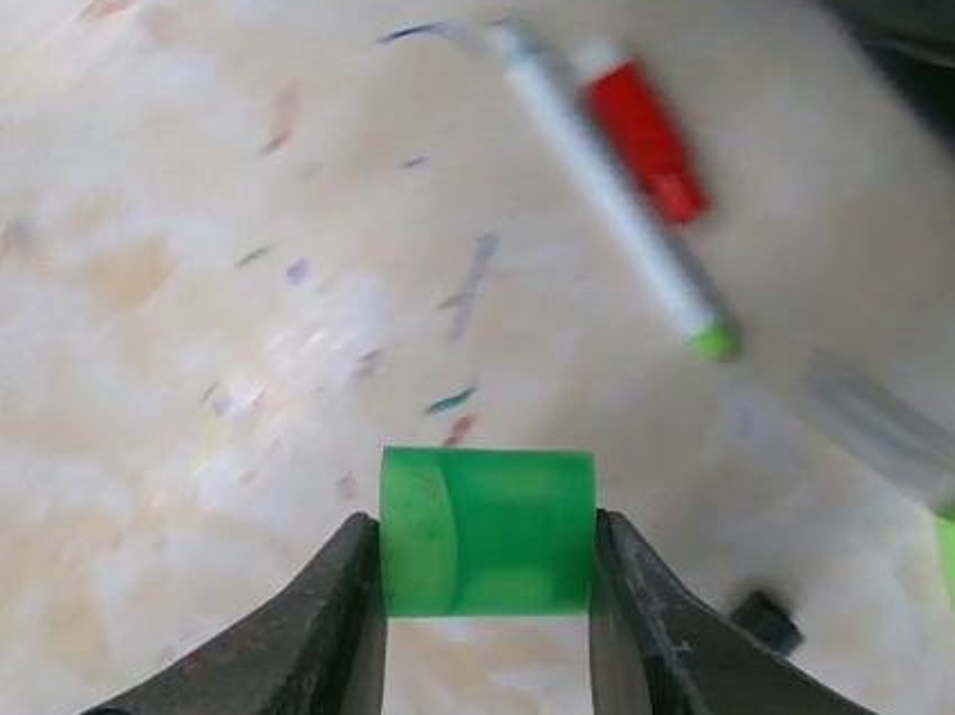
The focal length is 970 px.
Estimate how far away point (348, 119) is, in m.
0.21
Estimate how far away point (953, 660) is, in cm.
21.5
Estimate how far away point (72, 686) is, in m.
0.23
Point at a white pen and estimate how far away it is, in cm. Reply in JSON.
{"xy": [536, 75], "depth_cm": 20.3}
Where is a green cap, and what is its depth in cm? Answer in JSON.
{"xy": [489, 512], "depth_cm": 13.9}
